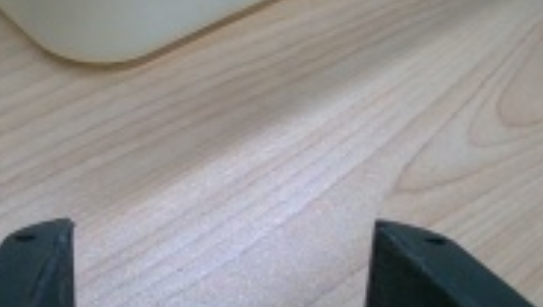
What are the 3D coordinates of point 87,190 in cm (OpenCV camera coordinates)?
(-4.5, 0.9, 15.2)

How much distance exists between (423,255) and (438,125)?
0.354 ft

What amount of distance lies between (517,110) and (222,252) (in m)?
0.10

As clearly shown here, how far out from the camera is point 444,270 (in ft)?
0.28

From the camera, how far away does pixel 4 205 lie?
0.474ft

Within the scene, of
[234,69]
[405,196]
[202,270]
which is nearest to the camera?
[202,270]

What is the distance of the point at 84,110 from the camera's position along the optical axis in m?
0.17

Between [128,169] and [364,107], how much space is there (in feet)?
0.24

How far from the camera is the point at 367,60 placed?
0.684 ft

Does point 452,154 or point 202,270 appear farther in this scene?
point 452,154

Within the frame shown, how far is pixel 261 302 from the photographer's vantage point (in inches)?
5.51

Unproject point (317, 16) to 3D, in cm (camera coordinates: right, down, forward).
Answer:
(1.4, -4.4, 22.1)

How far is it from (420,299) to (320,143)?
96 mm

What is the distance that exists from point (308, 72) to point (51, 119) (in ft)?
0.26

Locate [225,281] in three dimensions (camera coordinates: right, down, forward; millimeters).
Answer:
(-10, 29, 142)

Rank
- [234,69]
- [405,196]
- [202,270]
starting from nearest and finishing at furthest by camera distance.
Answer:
1. [202,270]
2. [405,196]
3. [234,69]

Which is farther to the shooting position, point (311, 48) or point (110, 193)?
point (311, 48)

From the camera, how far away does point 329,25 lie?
0.717 feet

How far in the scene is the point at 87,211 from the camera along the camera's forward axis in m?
0.15

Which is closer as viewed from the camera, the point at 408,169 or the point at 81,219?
the point at 81,219

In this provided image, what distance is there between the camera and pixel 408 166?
179mm

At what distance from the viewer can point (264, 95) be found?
189 millimetres

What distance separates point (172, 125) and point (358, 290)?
6.6cm
